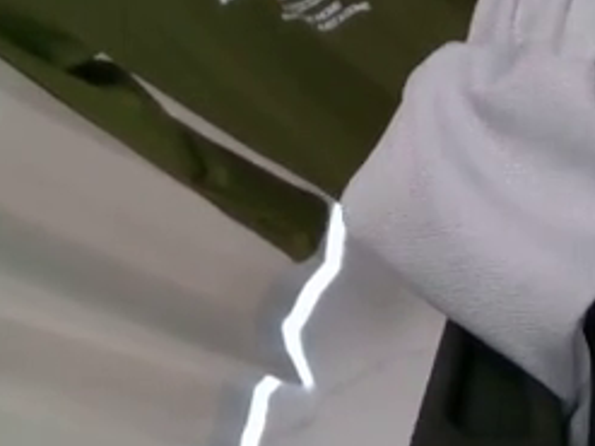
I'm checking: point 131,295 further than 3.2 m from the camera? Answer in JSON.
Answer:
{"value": false}
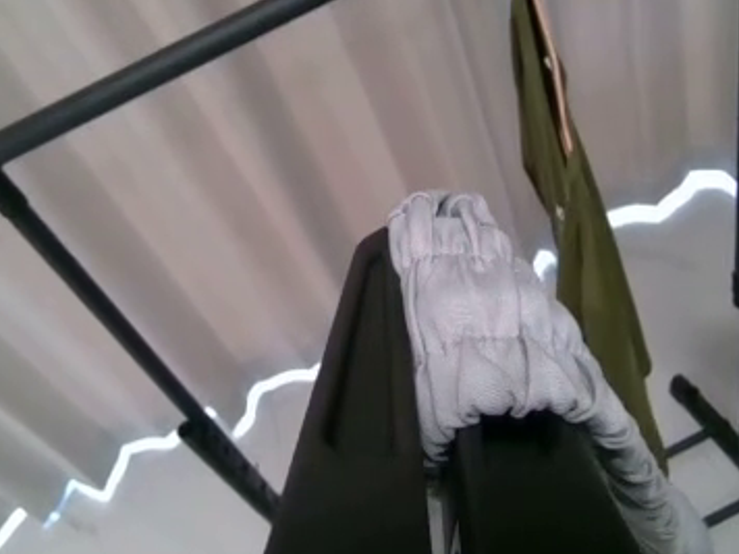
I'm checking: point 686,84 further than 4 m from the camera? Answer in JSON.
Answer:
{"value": false}
